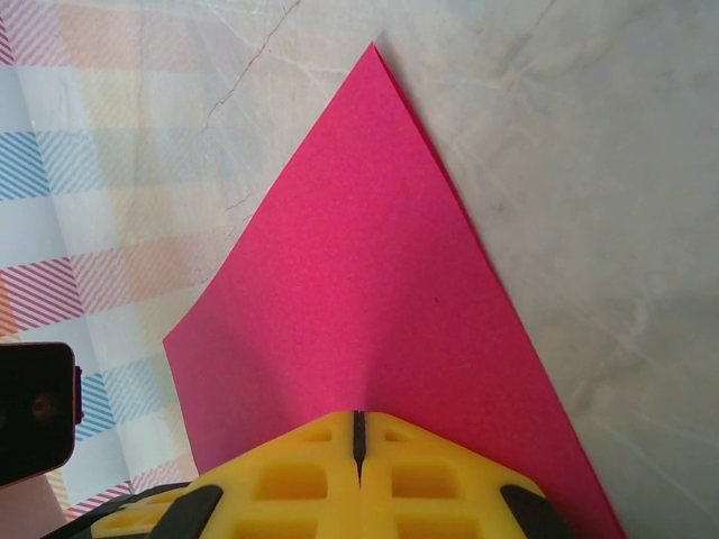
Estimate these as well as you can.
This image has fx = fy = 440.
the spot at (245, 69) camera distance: 0.104 m
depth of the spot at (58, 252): 0.601 m
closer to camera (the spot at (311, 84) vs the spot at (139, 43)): the spot at (311, 84)
